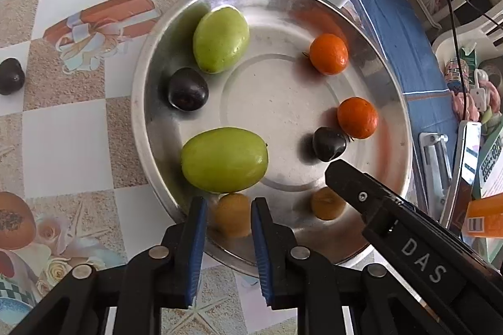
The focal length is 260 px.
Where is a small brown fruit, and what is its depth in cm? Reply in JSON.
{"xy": [232, 214], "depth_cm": 12.8}
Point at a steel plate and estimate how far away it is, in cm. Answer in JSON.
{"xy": [147, 77], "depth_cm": 13.7}
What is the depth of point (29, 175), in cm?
13.0
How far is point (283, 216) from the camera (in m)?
0.172
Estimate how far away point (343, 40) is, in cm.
21.3
